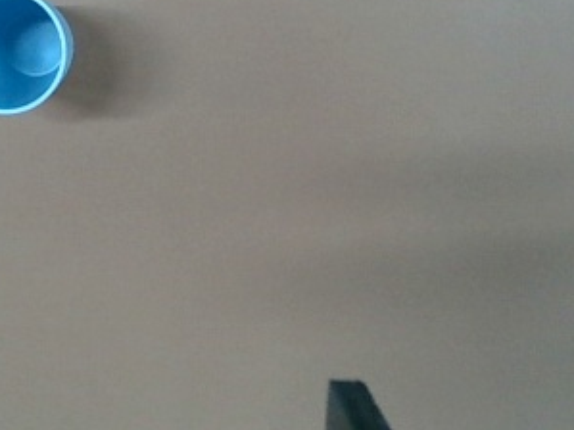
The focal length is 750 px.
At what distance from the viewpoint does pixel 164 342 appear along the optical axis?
0.602 metres

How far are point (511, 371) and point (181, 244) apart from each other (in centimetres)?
28.6

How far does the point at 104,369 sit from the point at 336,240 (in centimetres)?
21.3

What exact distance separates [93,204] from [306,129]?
6.84 inches

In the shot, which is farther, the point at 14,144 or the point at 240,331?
the point at 240,331

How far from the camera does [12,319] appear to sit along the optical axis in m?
0.580

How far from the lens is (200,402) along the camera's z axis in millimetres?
620

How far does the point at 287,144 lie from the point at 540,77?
7.75 inches

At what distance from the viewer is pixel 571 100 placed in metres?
0.596

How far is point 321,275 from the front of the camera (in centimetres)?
60.6

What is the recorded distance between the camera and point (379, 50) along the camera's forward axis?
22.23 inches

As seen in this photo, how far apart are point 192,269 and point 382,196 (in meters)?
0.158

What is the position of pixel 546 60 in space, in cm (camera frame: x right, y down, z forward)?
(19.2, -11.8, 58.5)

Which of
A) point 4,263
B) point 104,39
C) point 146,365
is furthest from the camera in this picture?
point 146,365

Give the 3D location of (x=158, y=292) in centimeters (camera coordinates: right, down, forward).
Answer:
(-10.2, 6.1, 59.0)

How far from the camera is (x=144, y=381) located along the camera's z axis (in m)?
0.609

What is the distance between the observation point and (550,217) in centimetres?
61.9

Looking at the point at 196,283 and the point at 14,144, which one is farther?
the point at 196,283

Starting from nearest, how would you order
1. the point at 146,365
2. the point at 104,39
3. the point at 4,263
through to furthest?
the point at 104,39 → the point at 4,263 → the point at 146,365

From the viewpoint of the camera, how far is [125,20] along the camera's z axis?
53.1 cm

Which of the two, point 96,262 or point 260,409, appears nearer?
point 96,262

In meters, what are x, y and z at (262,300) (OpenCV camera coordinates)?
(-0.022, 0.066, 0.604)

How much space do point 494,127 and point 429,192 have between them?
0.069m
